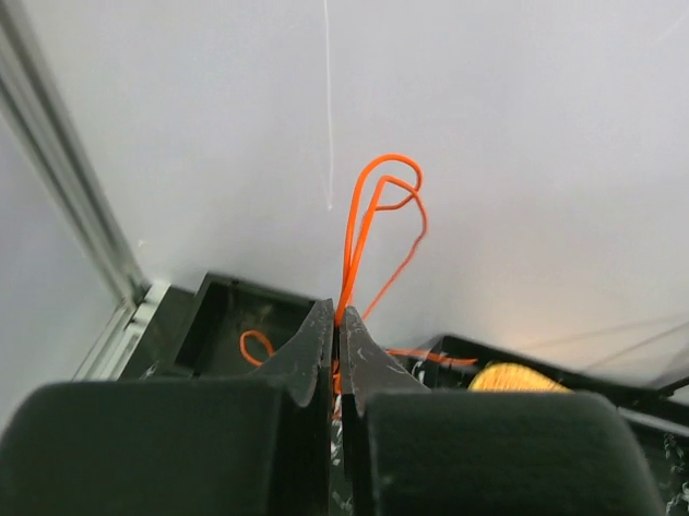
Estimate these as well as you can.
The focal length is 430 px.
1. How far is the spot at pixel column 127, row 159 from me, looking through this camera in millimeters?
369 mm
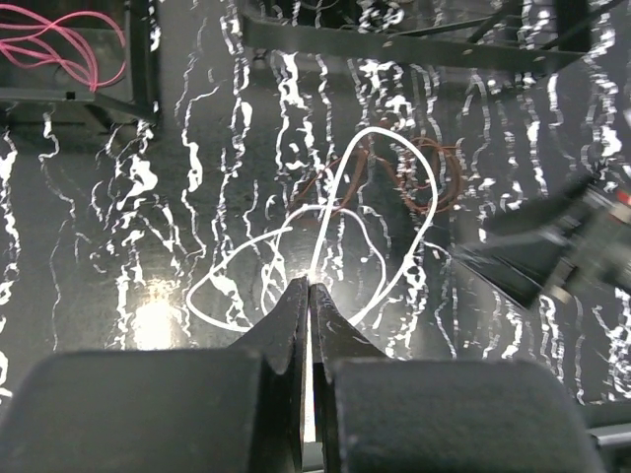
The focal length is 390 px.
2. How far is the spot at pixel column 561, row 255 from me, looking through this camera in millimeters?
281 mm
